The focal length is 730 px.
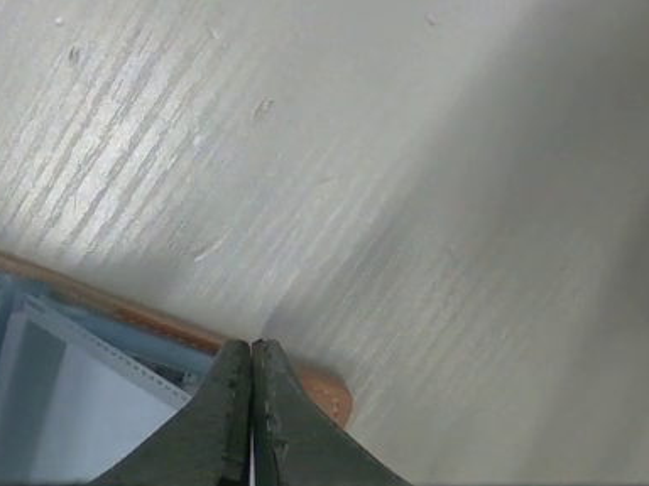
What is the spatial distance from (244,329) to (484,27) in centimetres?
8.3

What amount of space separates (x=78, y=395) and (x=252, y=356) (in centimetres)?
4.9

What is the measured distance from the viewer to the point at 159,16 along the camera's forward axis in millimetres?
155

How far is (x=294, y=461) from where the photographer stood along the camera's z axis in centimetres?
8.3

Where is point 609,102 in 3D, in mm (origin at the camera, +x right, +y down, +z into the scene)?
(59, -29, 158)

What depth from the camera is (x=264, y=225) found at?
0.162 m

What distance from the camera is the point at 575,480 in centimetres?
17.2

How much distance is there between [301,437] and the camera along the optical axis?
92 millimetres

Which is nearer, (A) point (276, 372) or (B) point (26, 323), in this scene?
(A) point (276, 372)

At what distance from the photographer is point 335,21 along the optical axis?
0.155 m

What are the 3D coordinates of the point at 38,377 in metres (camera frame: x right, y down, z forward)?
(-0.063, 0.030, 0.154)

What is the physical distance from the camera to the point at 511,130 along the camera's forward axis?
6.26 inches

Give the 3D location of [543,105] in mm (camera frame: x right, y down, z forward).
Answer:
(45, -29, 158)

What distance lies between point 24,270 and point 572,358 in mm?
125

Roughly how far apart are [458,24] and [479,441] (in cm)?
9.3

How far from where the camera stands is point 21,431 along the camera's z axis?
157 mm

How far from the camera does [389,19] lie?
0.155 meters

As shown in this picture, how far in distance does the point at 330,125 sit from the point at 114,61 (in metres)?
0.049

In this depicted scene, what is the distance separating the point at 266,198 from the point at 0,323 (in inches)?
2.55
